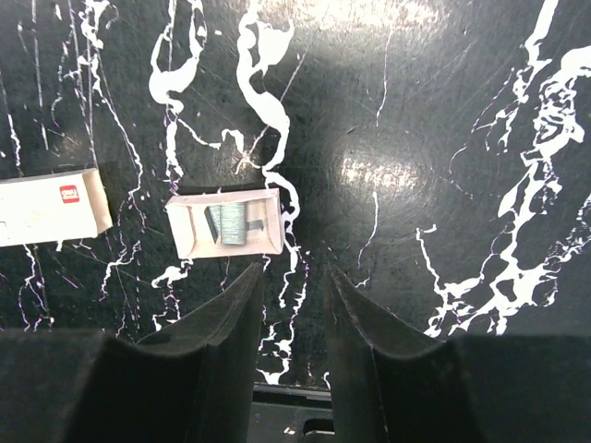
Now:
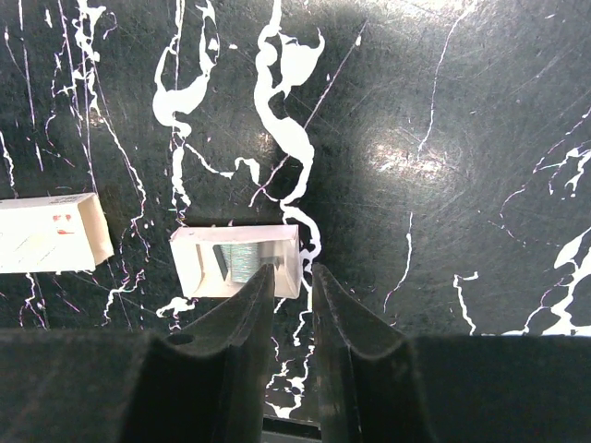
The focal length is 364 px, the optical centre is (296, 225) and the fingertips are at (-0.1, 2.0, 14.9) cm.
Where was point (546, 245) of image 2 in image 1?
[489, 196]
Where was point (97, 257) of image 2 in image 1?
[99, 225]
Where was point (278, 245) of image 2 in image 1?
[262, 208]
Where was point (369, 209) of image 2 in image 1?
[339, 170]
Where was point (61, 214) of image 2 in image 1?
[67, 185]
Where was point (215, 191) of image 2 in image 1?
[205, 161]
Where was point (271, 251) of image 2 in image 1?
[255, 215]
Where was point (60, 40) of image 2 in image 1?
[67, 30]
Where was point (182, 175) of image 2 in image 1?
[175, 148]
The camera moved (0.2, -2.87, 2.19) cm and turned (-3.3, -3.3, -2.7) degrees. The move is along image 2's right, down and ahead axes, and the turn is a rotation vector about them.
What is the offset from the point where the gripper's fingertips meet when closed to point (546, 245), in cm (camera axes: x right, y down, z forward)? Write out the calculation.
Same point in image 1: (489, 196)
Lens distortion: small
Corrected for the turn = (489, 196) rotated by (3.3, 3.3, 2.7) degrees = (520, 183)
Shift in y = 183 - 245 = -62 px
Pixels from centre = 183 - 225 = -42 px
Depth = (focal length * move down - pixels from centre * move ahead) / shift = (364 * (-2.87) - (-42) * 2.19) / (-62) = (-1044.68 - (-91.98)) / (-62) = -952.7 / (-62) = 15.4 cm
Right of the camera ~ 10.8 cm
Down from the camera ~ 0.8 cm
Offset = (right, down, depth) - fingertips = (10.8, 0.8, 15.4) - (-0.1, 2.0, 14.9) = (10.9, -1.2, 0.5) cm
Between the fingers? no
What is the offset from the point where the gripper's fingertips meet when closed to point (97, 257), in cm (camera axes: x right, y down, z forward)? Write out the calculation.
Same point in image 1: (99, 225)
Lens distortion: small
Corrected for the turn = (99, 225) rotated by (3.3, 3.3, 2.7) degrees = (126, 196)
Shift in y = 196 - 257 = -61 px
Pixels from centre = 196 - 225 = -29 px
Depth = (focal length * move down - pixels from centre * move ahead) / shift = (364 * (-2.87) - (-29) * 2.19) / (-61) = (-1044.68 - (-63.51)) / (-61) = -981.17 / (-61) = 16.1 cm
Right of the camera = (x - centre x) * depth / focal length = (97 - 296) * 16.1 / 364 = -8.8 cm
Down from the camera = (y - centre y) * depth / focal length = (257 - 225) * 16.1 / 364 = 1.4 cm
Offset = (right, down, depth) - fingertips = (-8.8, 1.4, 16.1) - (-0.1, 2.0, 14.9) = (-8.7, -0.6, 1.2) cm
Between the fingers? no
